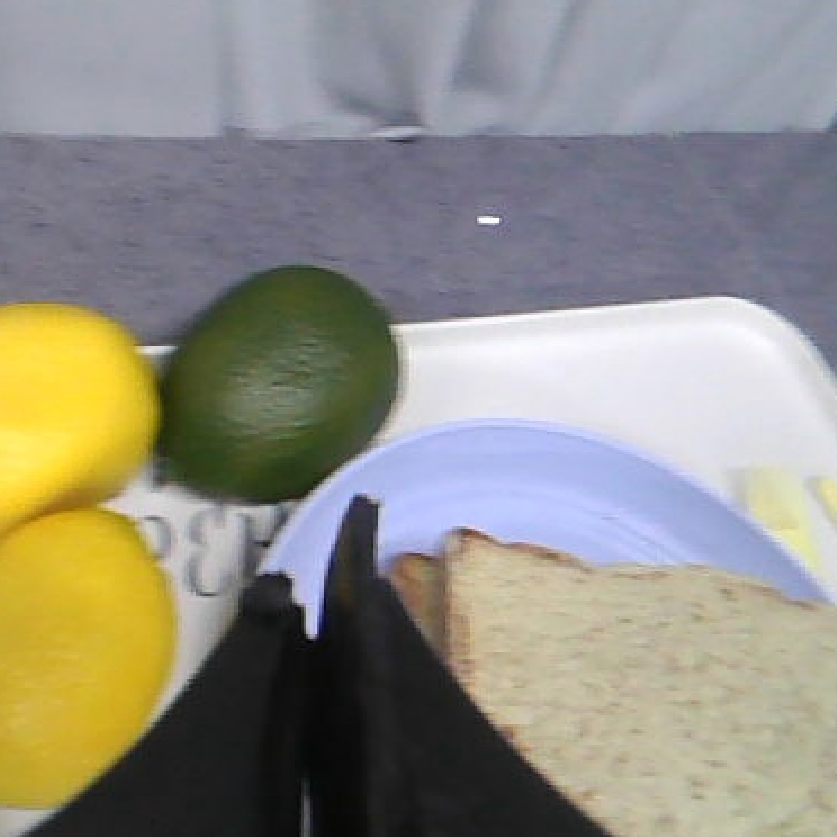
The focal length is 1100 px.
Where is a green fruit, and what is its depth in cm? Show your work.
Location: (282, 376)
Edge pixels: (273, 500), (288, 266)
Size in pixels = √((288 - 273)² + (500 - 266)²) = 234 px
Actual size ≈ 7.3 cm
Depth = focal length × actual size / size in pixels = 1100 × 7.3 / 234 = 34.3 cm
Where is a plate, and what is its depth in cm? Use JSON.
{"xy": [538, 482], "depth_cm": 40.8}
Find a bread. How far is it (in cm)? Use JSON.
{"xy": [732, 725], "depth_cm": 30.6}
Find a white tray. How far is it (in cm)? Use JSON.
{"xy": [707, 381], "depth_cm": 46.9}
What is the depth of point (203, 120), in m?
0.45
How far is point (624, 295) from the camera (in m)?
0.48
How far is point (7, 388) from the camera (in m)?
0.29
